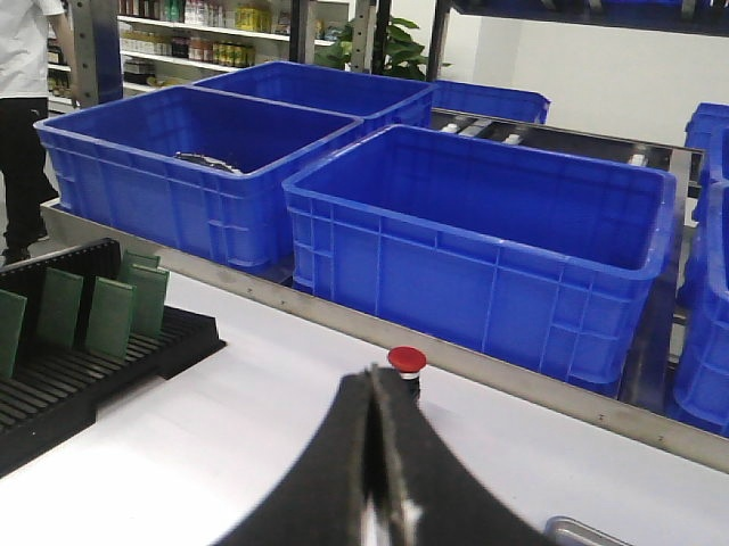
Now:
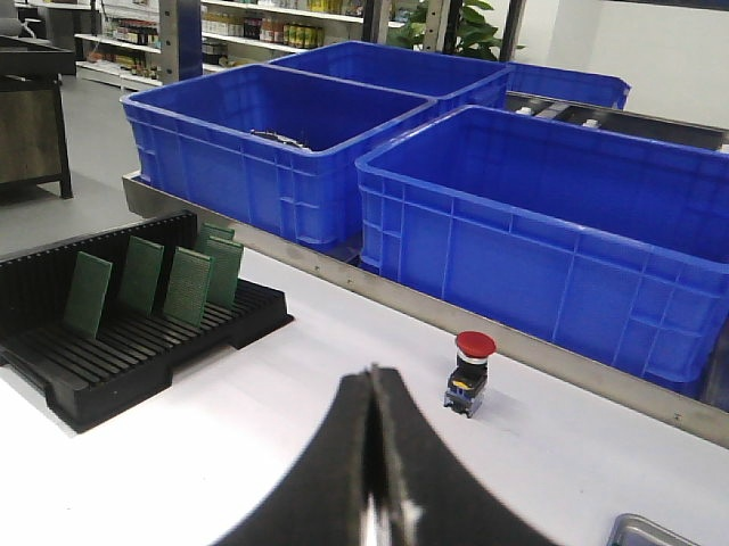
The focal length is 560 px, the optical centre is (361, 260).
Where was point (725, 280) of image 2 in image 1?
[633, 285]
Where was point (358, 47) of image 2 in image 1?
[285, 67]
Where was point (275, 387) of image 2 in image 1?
[206, 417]
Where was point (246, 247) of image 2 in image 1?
[175, 272]
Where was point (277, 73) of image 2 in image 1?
[202, 94]
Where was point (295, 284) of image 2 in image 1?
[227, 309]
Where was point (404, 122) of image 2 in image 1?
[332, 142]
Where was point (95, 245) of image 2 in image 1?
[8, 279]
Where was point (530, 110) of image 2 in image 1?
[455, 127]
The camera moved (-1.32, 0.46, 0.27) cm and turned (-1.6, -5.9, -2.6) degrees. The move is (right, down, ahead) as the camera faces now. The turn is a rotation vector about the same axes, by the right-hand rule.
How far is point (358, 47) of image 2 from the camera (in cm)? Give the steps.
Match in image 1: (285, 67)
Lens distortion: small
Corrected for the turn = (285, 67) rotated by (1.6, 5.9, 2.6) degrees = (352, 49)
Disparity in x = 352 - 358 = -6 px, too small to triangulate
Depth ~ 134.3 cm
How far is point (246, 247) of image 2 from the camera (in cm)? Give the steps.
Match in image 1: (175, 272)
Lens distortion: small
Corrected for the turn = (175, 272) rotated by (1.6, 5.9, 2.6) degrees = (237, 249)
Disparity in x = 237 - 246 = -9 px, too small to triangulate
Depth ~ 86.4 cm
